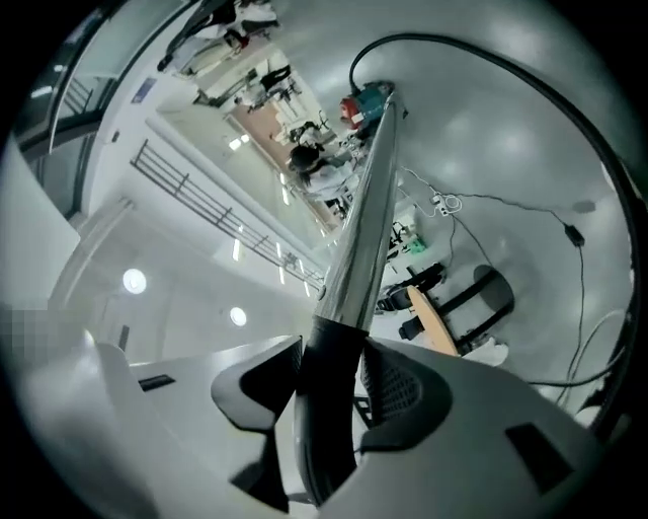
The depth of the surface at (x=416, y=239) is 2.32 m.
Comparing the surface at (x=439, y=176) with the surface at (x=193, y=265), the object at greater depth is the surface at (x=193, y=265).
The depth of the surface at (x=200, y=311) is 3.48 m.
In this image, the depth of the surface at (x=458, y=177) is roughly 0.87 m.
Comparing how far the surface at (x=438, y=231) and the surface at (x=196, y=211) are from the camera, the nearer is the surface at (x=438, y=231).
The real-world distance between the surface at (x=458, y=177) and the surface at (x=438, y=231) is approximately 0.87 m.
